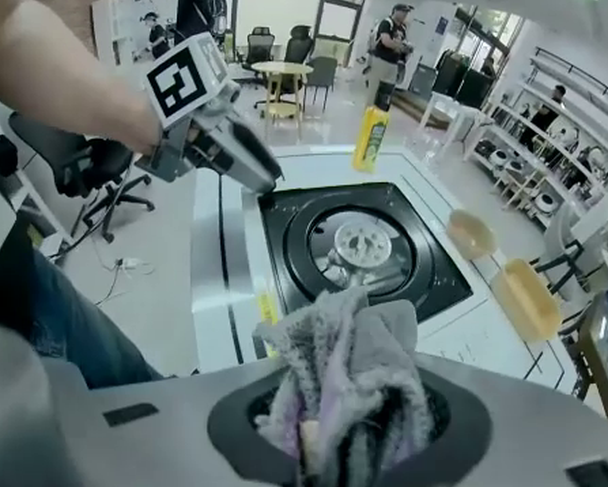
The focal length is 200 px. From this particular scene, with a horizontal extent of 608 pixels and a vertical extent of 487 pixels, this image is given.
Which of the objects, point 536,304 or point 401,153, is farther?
point 401,153

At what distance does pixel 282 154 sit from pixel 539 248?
2.94 metres

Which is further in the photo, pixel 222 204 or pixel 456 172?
pixel 456 172

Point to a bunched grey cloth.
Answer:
[338,372]

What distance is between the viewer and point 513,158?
1.97 metres

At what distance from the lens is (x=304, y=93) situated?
271.8cm

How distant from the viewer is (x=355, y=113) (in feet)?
9.90

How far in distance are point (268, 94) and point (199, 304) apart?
2.28 metres

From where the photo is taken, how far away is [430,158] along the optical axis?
232.6 centimetres

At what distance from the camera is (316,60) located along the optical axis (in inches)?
85.51

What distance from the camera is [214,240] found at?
32.9cm

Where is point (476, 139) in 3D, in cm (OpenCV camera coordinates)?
(241.3, -157.2, 212.2)

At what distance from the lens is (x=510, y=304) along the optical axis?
0.24 metres

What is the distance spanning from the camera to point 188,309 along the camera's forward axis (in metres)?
1.07

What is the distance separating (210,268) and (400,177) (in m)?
0.47

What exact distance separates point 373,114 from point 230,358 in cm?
48.2

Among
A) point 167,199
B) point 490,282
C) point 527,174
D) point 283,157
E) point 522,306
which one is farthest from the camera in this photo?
point 527,174

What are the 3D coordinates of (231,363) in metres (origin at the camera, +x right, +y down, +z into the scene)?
(-0.090, 0.139, 0.225)
